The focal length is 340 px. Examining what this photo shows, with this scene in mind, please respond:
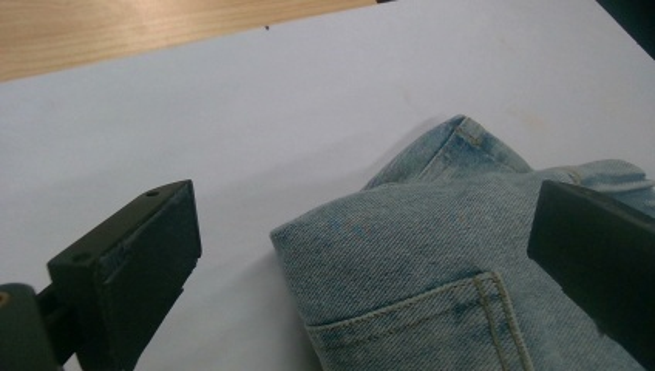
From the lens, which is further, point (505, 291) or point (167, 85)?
point (167, 85)

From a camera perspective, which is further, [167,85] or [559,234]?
[167,85]

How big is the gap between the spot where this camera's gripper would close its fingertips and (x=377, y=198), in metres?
0.02

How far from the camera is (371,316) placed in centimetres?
10.7

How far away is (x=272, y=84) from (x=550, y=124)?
8.49 inches

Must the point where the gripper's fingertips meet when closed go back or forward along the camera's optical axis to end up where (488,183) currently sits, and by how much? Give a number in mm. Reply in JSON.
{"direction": "forward", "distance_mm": 20}

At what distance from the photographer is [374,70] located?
22.5cm

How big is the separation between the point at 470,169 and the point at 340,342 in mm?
129

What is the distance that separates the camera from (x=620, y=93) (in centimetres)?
30.9

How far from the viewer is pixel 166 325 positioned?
0.13 meters

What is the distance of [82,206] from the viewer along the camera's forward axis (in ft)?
0.46

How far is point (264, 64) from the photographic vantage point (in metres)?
0.20

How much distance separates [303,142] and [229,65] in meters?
0.06

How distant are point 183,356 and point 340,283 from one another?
0.229ft

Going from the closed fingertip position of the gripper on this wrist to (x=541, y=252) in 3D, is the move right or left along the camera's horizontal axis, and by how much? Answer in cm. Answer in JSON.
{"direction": "right", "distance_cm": 4.7}

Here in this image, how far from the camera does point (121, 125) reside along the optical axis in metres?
0.16

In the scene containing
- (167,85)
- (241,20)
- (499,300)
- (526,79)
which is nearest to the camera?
(499,300)

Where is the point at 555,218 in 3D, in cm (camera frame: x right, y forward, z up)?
(5.7, 8.3, -0.8)

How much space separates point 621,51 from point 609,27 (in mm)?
36

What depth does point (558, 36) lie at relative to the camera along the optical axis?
1.050ft

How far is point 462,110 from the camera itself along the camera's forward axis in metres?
0.23

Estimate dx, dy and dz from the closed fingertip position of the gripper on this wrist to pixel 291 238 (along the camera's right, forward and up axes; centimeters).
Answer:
(-2.3, 0.6, -1.7)

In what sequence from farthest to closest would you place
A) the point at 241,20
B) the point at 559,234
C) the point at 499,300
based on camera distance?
the point at 241,20, the point at 499,300, the point at 559,234

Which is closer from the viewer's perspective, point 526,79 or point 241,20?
point 241,20

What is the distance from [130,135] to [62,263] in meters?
0.12

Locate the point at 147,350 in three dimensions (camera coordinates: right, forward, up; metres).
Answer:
(-0.068, 0.125, -0.062)

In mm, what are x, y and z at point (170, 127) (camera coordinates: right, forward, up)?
(-78, 165, 29)
